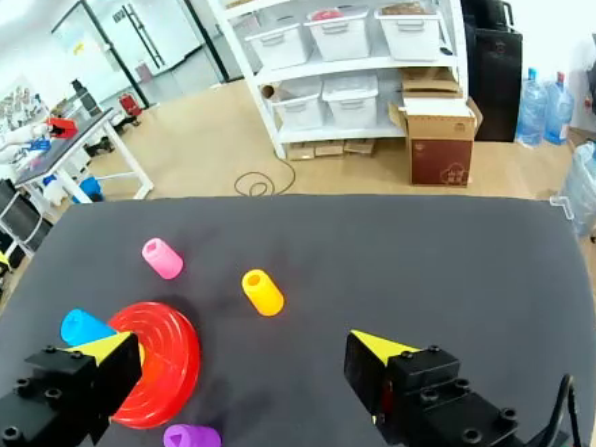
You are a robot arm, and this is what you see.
is the surface at (438, 107) closer than 80 cm to the camera
Return a boolean.
False
is the surface at (318, 359) closer than 40 cm to the camera
Return a boolean.
True
is the surface at (282, 365) closer than 10 cm to the camera
Return a boolean.
False
